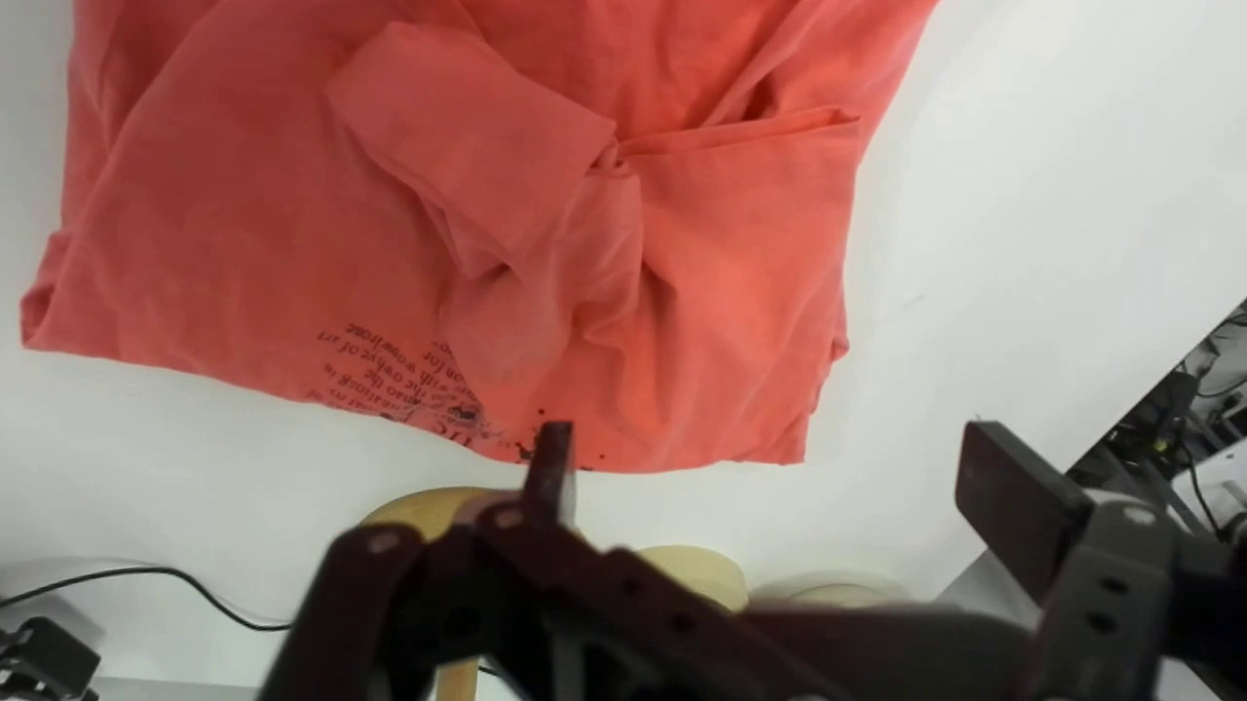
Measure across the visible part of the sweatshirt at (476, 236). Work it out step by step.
True size ≈ 33.2 cm
Edge pixels: (51, 236), (847, 236)
Size in the image = 847 − 51 = 796 px
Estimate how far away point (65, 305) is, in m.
0.292
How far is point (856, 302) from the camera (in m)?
0.368
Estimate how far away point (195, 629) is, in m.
0.526
